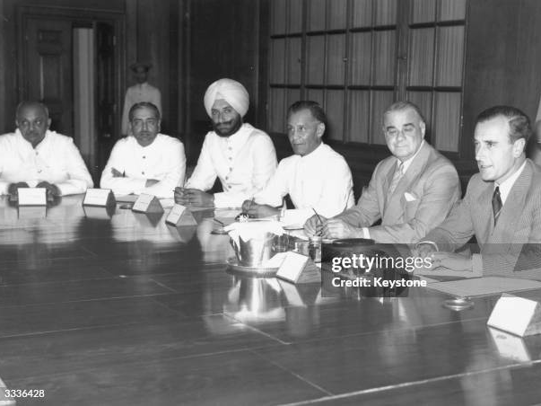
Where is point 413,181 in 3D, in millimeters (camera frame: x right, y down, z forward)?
(595, -88, 3380)

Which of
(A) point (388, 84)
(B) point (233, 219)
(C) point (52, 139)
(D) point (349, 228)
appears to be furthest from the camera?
(A) point (388, 84)

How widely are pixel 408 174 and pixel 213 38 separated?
5597 mm

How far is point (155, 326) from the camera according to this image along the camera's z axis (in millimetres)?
1998

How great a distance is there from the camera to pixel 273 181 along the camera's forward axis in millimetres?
4469

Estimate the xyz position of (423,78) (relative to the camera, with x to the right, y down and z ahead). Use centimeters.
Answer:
(110, -90, 587)

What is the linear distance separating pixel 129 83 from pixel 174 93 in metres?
0.56

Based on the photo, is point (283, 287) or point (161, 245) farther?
point (161, 245)

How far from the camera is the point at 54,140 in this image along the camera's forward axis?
5.10 meters

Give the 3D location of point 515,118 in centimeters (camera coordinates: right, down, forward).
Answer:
(83, -29, 275)

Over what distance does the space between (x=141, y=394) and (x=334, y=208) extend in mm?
2659

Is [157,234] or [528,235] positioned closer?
[528,235]

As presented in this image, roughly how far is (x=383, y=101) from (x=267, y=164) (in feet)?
5.63

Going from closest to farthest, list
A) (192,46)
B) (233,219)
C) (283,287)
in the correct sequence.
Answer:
(283,287)
(233,219)
(192,46)

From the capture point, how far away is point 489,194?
2.87m

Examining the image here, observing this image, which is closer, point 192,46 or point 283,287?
point 283,287

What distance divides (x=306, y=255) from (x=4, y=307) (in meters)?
0.92

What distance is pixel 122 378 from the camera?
5.28 feet

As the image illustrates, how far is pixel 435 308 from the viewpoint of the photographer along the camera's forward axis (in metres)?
2.16

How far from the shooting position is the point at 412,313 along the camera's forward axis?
83.0 inches

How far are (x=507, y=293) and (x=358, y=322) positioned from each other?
0.52 metres

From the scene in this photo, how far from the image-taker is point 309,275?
2451 mm

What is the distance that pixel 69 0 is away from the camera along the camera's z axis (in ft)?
29.2
